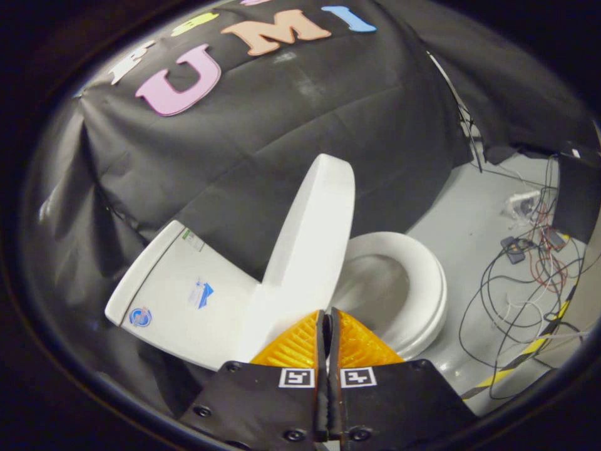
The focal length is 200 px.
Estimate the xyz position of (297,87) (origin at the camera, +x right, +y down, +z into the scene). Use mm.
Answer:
(-31, -493, 500)

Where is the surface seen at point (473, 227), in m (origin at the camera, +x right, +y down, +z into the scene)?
(0.684, -0.002, 0.605)

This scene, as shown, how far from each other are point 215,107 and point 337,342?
2.286 feet

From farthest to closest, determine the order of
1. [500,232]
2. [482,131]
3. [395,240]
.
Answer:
[482,131] → [500,232] → [395,240]

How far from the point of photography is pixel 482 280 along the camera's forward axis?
438 millimetres

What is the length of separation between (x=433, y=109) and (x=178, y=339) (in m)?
1.16

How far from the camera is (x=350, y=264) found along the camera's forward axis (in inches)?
16.29

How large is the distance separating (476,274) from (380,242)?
452 millimetres

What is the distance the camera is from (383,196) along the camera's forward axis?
0.72 metres

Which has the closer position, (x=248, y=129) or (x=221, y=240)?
(x=248, y=129)

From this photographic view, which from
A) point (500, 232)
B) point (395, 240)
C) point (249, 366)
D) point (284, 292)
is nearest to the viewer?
point (249, 366)

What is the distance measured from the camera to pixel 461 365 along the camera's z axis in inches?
11.19

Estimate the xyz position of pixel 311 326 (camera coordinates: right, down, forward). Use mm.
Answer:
(5, 70, 110)

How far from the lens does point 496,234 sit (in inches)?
19.83

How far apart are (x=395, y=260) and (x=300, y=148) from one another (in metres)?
0.47

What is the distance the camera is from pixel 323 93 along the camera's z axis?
51.8cm

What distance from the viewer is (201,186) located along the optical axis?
0.60 metres

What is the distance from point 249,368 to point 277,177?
2.025 ft

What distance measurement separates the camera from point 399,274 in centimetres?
33.6

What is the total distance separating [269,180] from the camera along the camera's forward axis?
63.1cm

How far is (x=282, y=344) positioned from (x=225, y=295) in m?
0.42

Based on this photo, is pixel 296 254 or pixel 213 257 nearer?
pixel 296 254

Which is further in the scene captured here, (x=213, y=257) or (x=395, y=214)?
(x=395, y=214)
